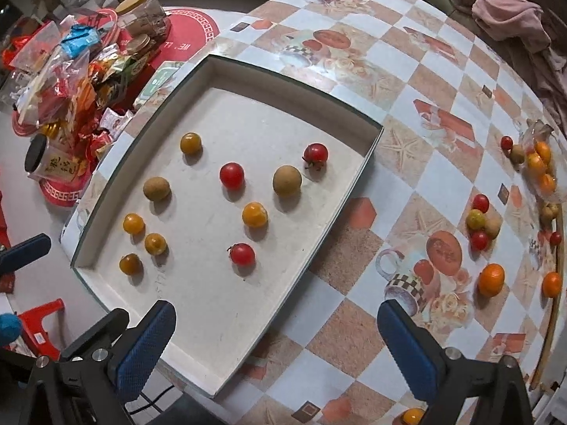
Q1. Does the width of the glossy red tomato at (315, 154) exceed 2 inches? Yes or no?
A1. no

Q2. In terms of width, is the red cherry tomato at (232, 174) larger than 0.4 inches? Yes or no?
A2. yes

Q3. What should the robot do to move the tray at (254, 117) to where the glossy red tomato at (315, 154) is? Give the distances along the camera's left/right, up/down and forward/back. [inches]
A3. 2.3 inches right / 2.1 inches down / 1.2 inches back

